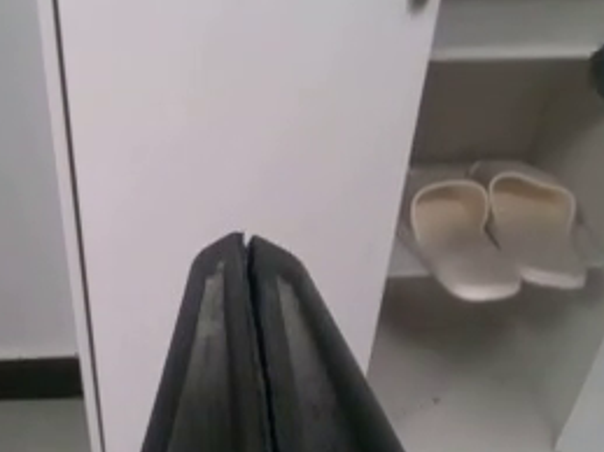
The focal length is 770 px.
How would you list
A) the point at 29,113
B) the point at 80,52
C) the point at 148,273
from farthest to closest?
the point at 29,113 → the point at 148,273 → the point at 80,52

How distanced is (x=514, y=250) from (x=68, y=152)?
1.339 feet

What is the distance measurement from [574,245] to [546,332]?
13.7 cm

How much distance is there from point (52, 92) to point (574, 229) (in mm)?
508

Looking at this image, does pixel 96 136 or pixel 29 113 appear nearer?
pixel 96 136

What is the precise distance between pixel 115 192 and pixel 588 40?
1.228ft

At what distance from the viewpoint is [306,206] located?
0.587 m

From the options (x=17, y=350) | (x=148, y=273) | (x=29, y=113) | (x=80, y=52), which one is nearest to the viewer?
(x=80, y=52)

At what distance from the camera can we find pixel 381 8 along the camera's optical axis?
0.515 metres

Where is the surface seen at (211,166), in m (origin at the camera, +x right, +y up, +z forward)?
(-0.066, 0.042, 0.554)

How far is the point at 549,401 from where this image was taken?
845mm

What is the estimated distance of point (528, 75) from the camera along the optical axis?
2.825ft

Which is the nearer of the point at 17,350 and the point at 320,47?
the point at 320,47

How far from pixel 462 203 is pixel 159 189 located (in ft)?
1.078

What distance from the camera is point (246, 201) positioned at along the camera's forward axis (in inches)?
22.61

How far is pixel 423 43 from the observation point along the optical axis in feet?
1.750

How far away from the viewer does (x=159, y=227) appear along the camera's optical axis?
1.881 ft

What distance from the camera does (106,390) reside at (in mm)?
653

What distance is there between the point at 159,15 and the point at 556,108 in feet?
1.612

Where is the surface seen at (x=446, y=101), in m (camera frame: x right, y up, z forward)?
(0.146, 0.128, 0.858)

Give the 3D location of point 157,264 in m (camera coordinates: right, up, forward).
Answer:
(-0.113, -0.030, 0.590)

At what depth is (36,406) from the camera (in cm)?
95.4
